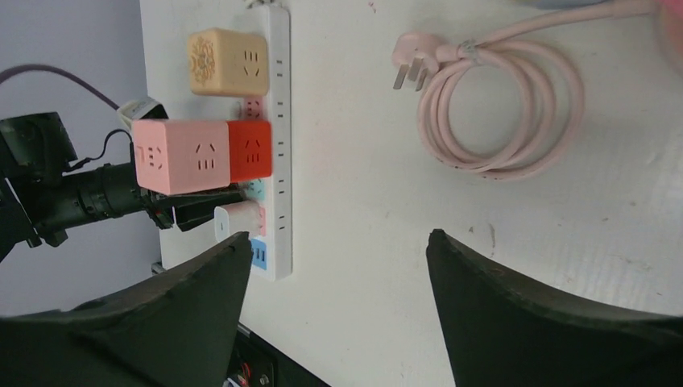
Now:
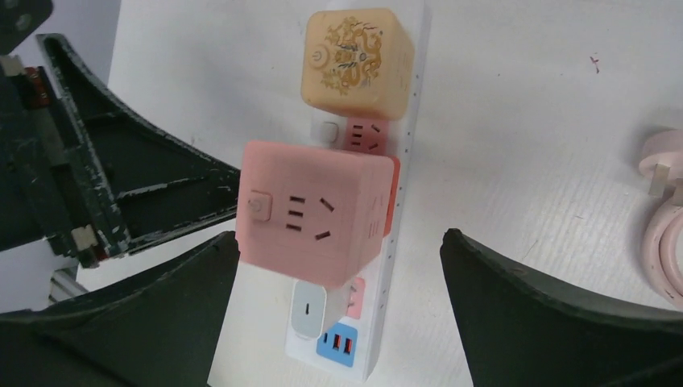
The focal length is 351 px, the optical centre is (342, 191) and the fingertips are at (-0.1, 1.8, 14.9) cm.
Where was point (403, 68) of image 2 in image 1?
[245, 61]
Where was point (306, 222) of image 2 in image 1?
[154, 160]
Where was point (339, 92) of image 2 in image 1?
[202, 84]
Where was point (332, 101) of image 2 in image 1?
[201, 91]
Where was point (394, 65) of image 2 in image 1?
[227, 62]
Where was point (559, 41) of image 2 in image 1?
out of view
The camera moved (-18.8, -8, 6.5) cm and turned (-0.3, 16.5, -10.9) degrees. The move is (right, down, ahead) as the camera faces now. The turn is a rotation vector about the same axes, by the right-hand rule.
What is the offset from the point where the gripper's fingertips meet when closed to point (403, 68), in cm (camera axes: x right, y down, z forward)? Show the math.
Same point in image 1: (245, 61)
Lens distortion: small
Without the rotation = (245, 61) rotated by (0.3, -16.5, 10.9) degrees = (155, 14)
Disparity in x = 155 − 403 = -248 px
Pixels from centre = 155 − 342 = -187 px
Depth = (focal length × move right − pixels from centre × move ahead) ÷ disparity = (351 × (-18.8) − (-187) × 6.5) ÷ (-248) = (-6598.8 − (-1215.5)) ÷ (-248) = -5383.3 ÷ (-248) = 21.7 cm
Right of the camera = (x − centre x) × depth ÷ focal length = (403 − 342) × 21.7 ÷ 351 = 3.8 cm
Down from the camera = (y − centre y) × depth ÷ focal length = (68 − 191) × 21.7 ÷ 351 = -7.6 cm
From the fingertips = (right, down, depth) − fingertips = (3.8, -7.6, 21.7) − (-0.1, 1.8, 14.9) = (3.9, -9.4, 6.8) cm
Would the fingertips close on that exact spot? no
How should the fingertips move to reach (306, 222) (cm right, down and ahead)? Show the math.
Same point in image 1: (154, 160)
Lens distortion: small
Without the rotation = (154, 160) rotated by (0.3, -16.5, 10.9) degrees = (8, 96)
Disparity in x = 8 − 306 = -298 px
Pixels from centre = 8 − 342 = -334 px
Depth = (focal length × move right − pixels from centre × move ahead) ÷ disparity = (351 × (-18.8) − (-334) × 6.5) ÷ (-298) = (-6598.8 − (-2171)) ÷ (-298) = -4427.8 ÷ (-298) = 14.9 cm
Right of the camera = (x − centre x) × depth ÷ focal length = (306 − 342) × 14.9 ÷ 351 = -1.5 cm
Down from the camera = (y − centre y) × depth ÷ focal length = (222 − 191) × 14.9 ÷ 351 = 1.3 cm
From the fingertips = (right, down, depth) − fingertips = (-1.5, 1.3, 14.9) − (-0.1, 1.8, 14.9) = (-1.4, -0.5, 0.0) cm
Would the fingertips close on that exact spot? yes
